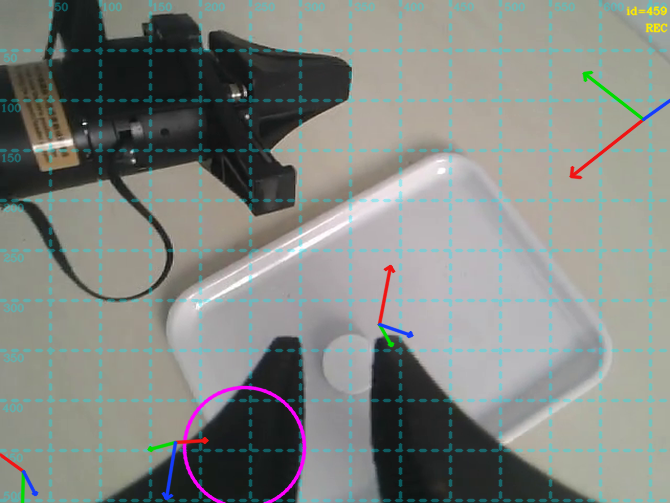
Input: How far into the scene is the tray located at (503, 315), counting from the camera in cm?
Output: 36.6
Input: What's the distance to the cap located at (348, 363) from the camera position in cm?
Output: 35.3
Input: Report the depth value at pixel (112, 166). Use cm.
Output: 22.9
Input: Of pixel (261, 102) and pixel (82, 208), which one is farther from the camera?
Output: pixel (82, 208)
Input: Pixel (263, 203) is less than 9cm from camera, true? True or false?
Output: False.
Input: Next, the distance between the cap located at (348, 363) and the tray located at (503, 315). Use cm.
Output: 11.5
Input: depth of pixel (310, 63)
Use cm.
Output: 25.0
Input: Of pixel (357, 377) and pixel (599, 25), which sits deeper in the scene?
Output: pixel (599, 25)
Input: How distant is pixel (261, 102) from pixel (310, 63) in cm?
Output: 3.2
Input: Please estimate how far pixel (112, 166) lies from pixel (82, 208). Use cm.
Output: 20.0
